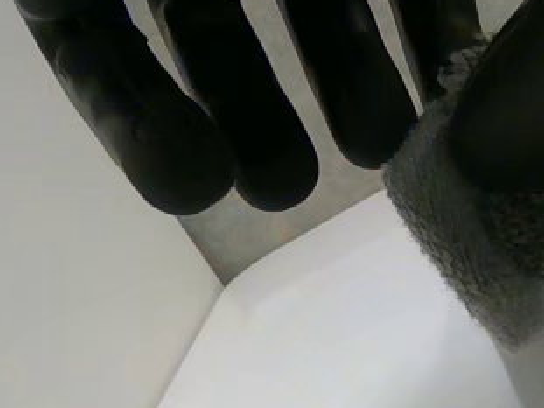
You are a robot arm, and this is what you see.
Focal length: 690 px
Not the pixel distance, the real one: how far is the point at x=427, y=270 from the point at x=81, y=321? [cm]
About 24.1 centimetres.
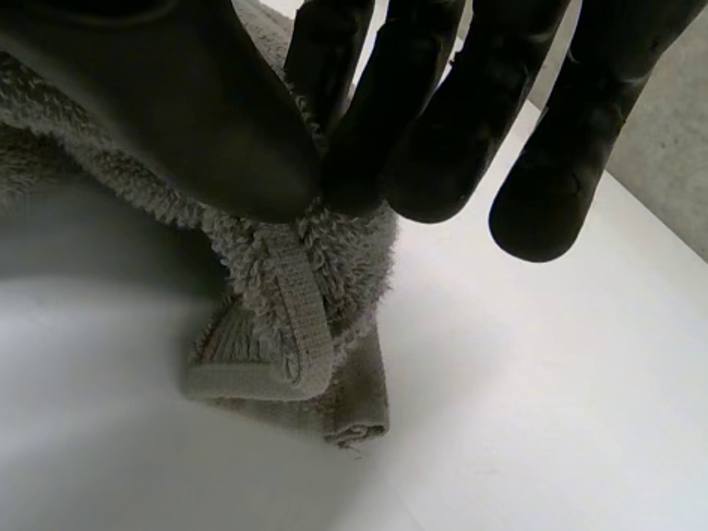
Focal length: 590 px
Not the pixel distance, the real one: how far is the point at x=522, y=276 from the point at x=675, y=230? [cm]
About 32.9 centimetres.
